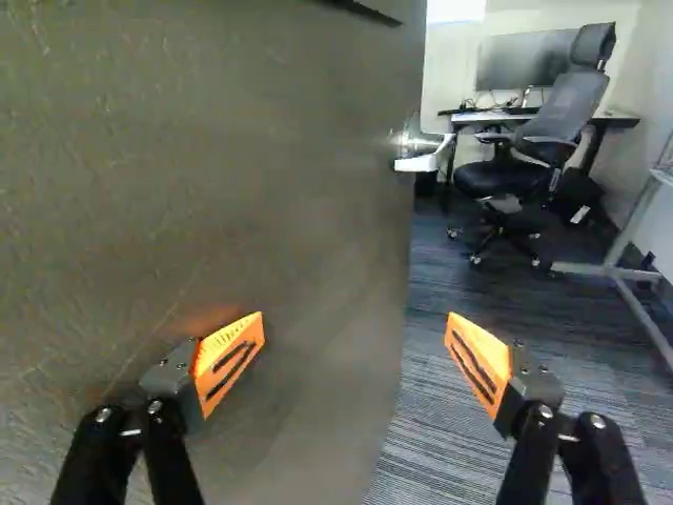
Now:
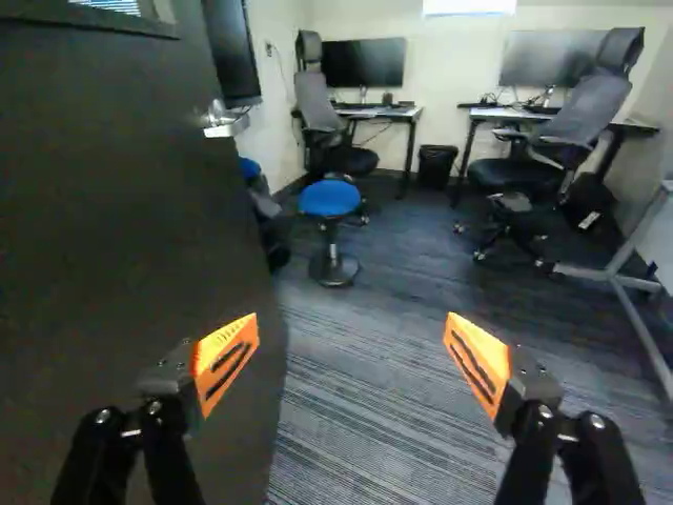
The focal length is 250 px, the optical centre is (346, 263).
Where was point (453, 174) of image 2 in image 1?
[440, 180]
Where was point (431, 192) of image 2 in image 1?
[421, 200]
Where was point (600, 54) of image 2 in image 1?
[574, 51]
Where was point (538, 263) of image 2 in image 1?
[535, 262]
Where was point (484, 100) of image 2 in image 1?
[463, 106]
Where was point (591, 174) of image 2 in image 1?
[577, 169]
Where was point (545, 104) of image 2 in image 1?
[523, 105]
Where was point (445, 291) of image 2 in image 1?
[444, 300]
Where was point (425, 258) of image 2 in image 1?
[420, 267]
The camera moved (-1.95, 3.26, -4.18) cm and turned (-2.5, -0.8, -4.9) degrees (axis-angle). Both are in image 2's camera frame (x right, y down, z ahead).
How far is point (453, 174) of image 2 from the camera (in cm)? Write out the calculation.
Match in image 1: (440, 180)
Lens distortion: small
Corrected for the turn = (440, 180) rotated by (2.5, 0.8, 4.9) degrees = (453, 176)
Parallax in y = 176 - 174 = 2 px, too small to triangulate
Depth ≈ 274.2 cm
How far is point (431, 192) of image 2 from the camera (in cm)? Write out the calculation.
Match in image 1: (421, 200)
Lens distortion: small
Corrected for the turn = (421, 200) rotated by (2.5, 0.8, 4.9) degrees = (431, 195)
Parallax in y = 195 - 192 = 3 px, too small to triangulate
Depth ≈ 266.6 cm
